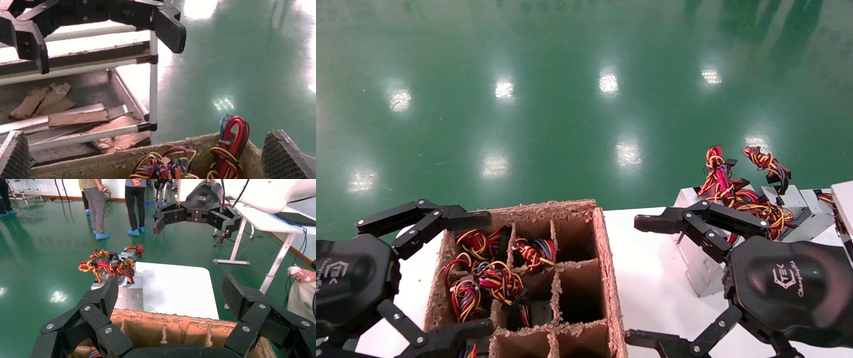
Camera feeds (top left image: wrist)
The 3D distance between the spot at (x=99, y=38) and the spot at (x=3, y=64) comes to 0.34 meters.
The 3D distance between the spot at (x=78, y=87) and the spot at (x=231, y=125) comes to 1.34 meters.
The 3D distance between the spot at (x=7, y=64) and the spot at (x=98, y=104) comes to 0.59 meters.
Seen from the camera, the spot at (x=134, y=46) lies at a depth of 1.21 meters.
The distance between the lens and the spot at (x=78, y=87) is 1.74 meters.
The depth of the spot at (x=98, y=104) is 1.61 meters.
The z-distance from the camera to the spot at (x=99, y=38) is 1.25 meters.
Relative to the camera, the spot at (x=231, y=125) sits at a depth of 0.50 meters.
